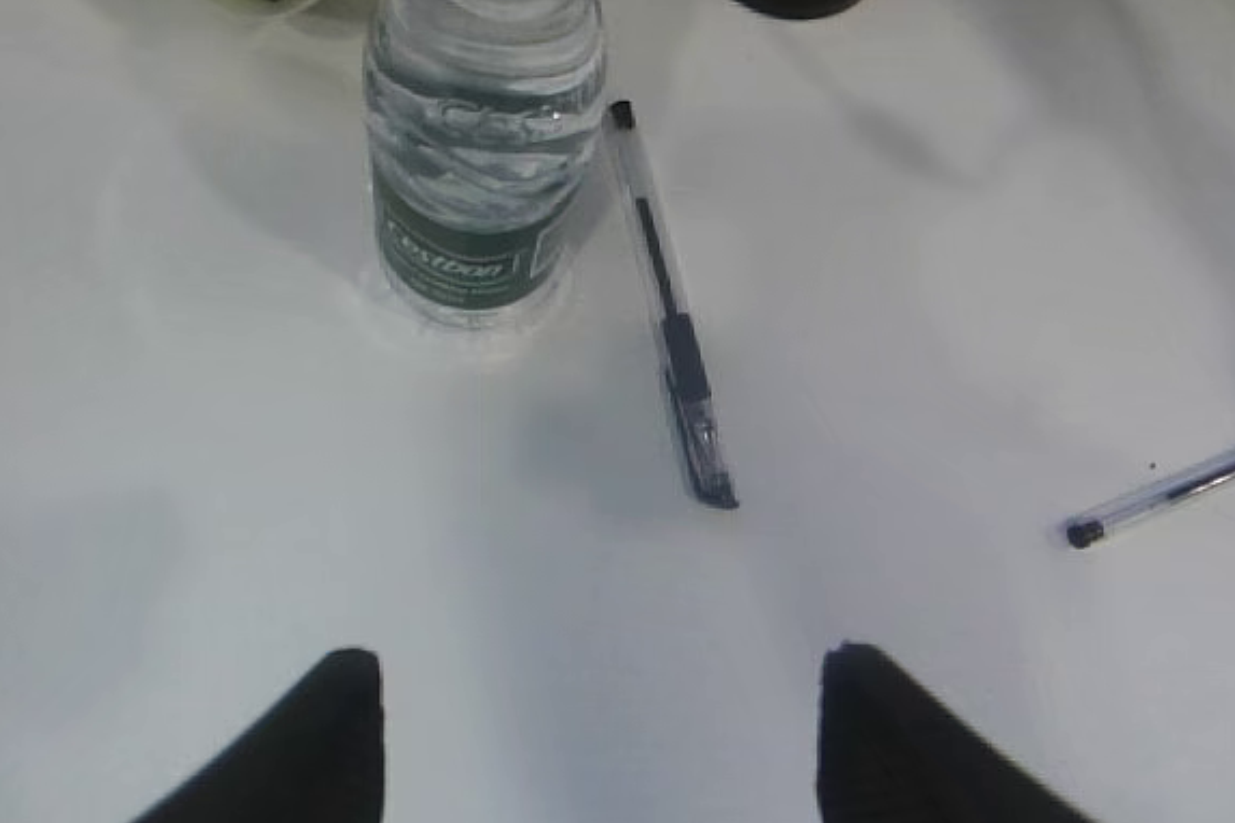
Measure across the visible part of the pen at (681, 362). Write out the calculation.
Actual span ≈ 15.1 cm
Edge pixels: (617, 101), (718, 507)
Span in the image = √((718 - 617)² + (507 - 101)²) = 418 px
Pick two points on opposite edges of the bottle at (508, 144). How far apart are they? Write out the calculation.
Actual span ≈ 5.7 cm
Edge pixels: (369, 144), (595, 144)
Span in the image = 595 - 369 = 226 px
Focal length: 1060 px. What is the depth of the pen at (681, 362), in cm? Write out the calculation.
Distance from the camera = focal length × actual span / span in the image = 1060 × 15.1 / 418 = 38.3 cm
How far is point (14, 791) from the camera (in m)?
0.296
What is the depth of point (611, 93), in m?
0.385
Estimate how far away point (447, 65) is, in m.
0.234
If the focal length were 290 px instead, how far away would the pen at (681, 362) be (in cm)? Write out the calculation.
Distance from the camera = focal length × actual span / span in the image = 290 × 15.1 / 418 = 10.5 cm
